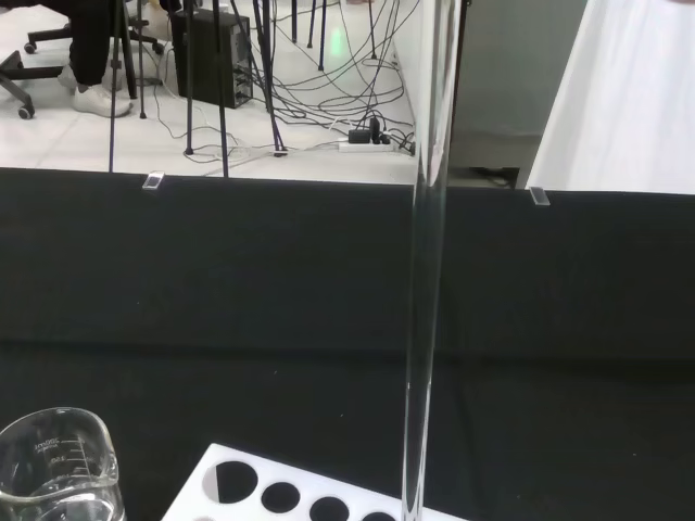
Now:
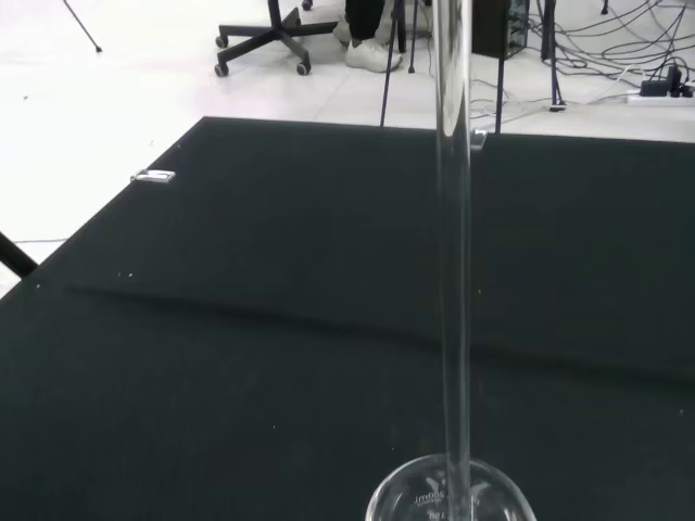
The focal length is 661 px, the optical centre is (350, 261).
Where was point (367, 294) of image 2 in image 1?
[38, 316]
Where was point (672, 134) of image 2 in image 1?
[374, 175]
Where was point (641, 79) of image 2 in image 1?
[349, 128]
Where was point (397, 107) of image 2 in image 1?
[130, 153]
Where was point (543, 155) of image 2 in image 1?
[208, 194]
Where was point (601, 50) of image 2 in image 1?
[317, 102]
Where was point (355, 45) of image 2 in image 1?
[82, 90]
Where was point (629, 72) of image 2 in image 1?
[339, 122]
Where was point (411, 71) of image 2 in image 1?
[142, 116]
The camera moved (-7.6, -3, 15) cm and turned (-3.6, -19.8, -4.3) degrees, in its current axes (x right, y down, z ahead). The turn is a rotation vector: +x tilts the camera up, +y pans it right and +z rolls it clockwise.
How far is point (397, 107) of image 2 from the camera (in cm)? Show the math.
In image 1: (130, 153)
Lens distortion: small
Without the rotation = (130, 153) rotated by (3.6, 19.8, 4.3) degrees = (375, 109)
Disparity in x = 375 - 397 = -22 px
Pixels from centre = 375 - 350 = 25 px
Depth = (focal length · move right - pixels from centre · move ahead) / disparity = (661 · (-7.6) - 25 · 15) / (-22) = (-5023.6 - 375) / (-22) = -5398.6 / (-22) = 245.4 cm
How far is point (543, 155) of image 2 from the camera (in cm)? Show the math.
In image 1: (208, 194)
Lens distortion: small
Without the rotation = (208, 194) rotated by (3.6, 19.8, 4.3) degrees = (446, 151)
Disparity in x = 446 - 543 = -97 px
Pixels from centre = 446 - 350 = 96 px
Depth = (focal length · move right - pixels from centre · move ahead) / disparity = (661 · (-7.6) - 96 · 15) / (-97) = (-5023.6 - 1440) / (-97) = -6463.6 / (-97) = 66.6 cm
